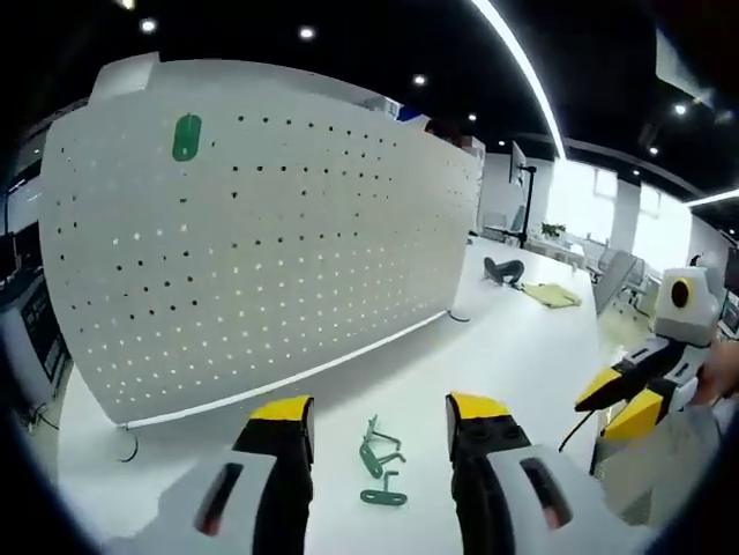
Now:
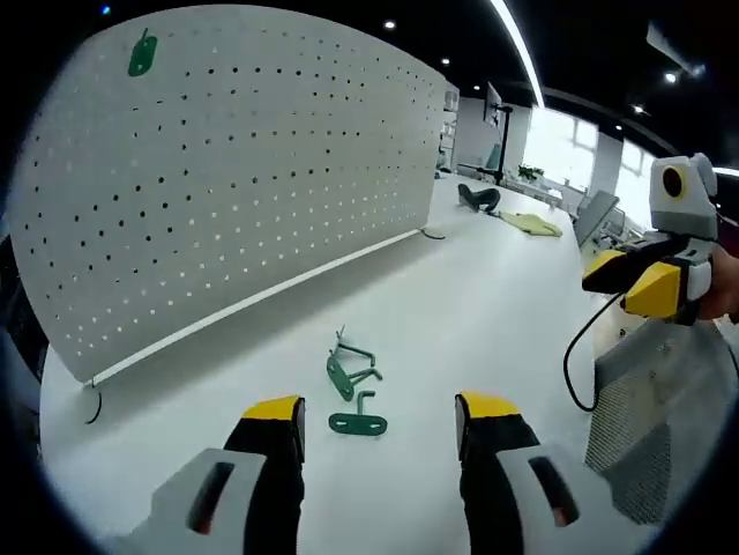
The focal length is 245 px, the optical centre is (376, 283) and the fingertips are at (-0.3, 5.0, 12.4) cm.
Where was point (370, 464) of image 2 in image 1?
[391, 531]
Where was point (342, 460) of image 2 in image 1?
[368, 527]
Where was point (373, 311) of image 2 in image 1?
[400, 400]
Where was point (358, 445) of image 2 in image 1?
[382, 515]
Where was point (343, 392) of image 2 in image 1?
[373, 472]
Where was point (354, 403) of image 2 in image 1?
[381, 481]
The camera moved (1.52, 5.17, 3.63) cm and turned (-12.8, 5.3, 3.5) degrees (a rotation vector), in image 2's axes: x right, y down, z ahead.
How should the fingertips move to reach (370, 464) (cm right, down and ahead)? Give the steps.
In image 1: (391, 531)
Lens distortion: too large to triangulate
Depth ≈ 14.7 cm
Right of the camera ≈ -0.5 cm
Down from the camera ≈ 13.6 cm
Offset = (right, down, depth) − fingertips = (-0.5, 13.6, 14.7) − (-0.3, 5.0, 12.4) = (-0.2, 8.6, 2.3) cm
Between the fingers? no
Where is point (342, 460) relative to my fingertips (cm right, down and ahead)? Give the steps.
In image 1: (368, 527)
Lens distortion: too large to triangulate
Depth ≈ 14.7 cm
Right of the camera ≈ -2.5 cm
Down from the camera ≈ 13.3 cm
Offset = (right, down, depth) − fingertips = (-2.5, 13.3, 14.7) − (-0.3, 5.0, 12.4) = (-2.2, 8.3, 2.3) cm
Between the fingers? no
